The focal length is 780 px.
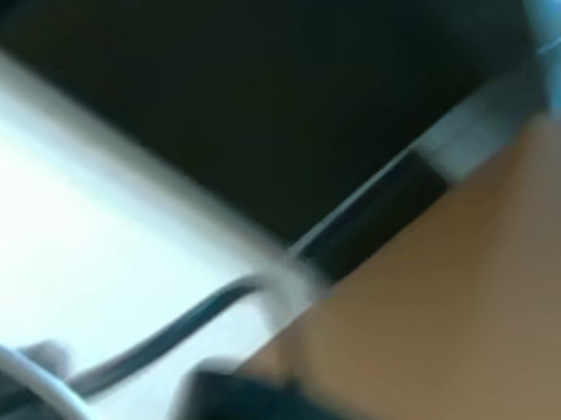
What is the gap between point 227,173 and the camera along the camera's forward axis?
1.036 meters

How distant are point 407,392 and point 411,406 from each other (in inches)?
0.75

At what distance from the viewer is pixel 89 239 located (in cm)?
71.5

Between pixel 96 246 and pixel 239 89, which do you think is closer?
pixel 96 246

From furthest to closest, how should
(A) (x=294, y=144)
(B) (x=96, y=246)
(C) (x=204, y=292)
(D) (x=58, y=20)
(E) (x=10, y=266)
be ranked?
1. (D) (x=58, y=20)
2. (A) (x=294, y=144)
3. (C) (x=204, y=292)
4. (B) (x=96, y=246)
5. (E) (x=10, y=266)

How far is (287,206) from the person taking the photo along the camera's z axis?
103.8 centimetres

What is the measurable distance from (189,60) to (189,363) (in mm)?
409

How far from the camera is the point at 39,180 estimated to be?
0.634 metres

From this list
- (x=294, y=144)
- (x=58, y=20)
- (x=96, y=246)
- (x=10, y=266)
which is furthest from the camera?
(x=58, y=20)

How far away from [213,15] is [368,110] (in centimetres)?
25.2

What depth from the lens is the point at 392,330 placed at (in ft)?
3.251

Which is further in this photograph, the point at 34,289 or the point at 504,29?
the point at 504,29

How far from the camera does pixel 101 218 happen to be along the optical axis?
2.318ft

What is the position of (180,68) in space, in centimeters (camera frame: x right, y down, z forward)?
(-13.6, -19.2, 108.3)

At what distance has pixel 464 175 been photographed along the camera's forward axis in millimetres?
1044

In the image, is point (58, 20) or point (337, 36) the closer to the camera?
point (337, 36)

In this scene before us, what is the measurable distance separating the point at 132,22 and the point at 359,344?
55.9 centimetres

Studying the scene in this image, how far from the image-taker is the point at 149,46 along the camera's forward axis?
1.112 meters

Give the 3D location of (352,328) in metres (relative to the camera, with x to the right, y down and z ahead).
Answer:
(0.095, 0.157, 1.016)

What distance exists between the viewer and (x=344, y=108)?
1013mm

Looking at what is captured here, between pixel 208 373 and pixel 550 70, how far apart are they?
0.933 m

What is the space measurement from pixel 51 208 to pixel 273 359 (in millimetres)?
471

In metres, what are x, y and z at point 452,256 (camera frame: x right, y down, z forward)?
(0.221, 0.061, 0.992)
